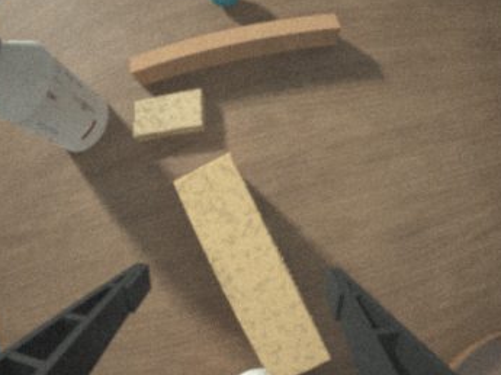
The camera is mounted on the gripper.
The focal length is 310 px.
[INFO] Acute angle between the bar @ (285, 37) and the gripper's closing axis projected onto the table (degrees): 13
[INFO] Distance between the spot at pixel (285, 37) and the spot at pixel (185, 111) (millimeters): 97
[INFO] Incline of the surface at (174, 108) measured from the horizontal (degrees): 0
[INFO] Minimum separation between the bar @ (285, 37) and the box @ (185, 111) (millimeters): 21
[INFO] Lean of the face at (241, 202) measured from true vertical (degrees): 89
